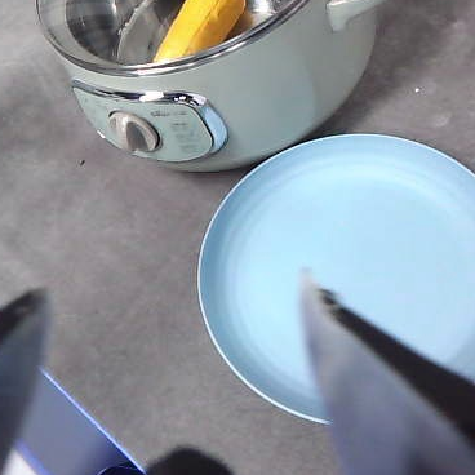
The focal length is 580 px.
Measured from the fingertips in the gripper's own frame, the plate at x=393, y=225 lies 5.8 inches to the right, 3.8 inches down and 9.7 inches forward.
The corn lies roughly 14.4 inches from the fingertips.
